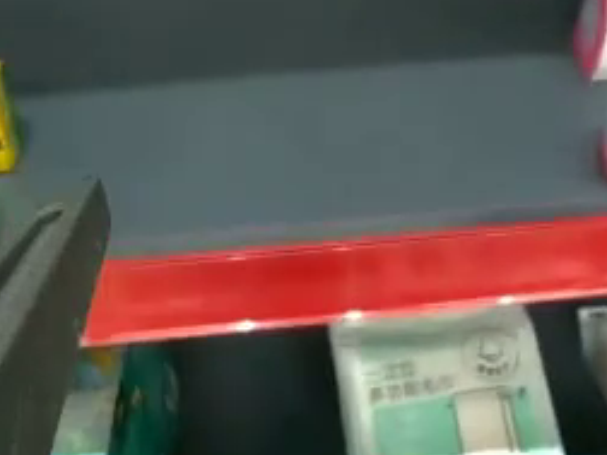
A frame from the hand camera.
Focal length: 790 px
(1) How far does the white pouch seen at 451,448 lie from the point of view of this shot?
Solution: 629 millimeters or so.
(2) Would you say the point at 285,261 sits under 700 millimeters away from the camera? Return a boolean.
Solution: true
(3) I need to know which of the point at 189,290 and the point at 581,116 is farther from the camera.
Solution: Farther: the point at 581,116
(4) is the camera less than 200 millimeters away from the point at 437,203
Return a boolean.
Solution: false
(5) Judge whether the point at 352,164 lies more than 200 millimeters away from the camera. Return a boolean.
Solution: true
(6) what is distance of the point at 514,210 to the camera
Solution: 363 millimeters from the camera.
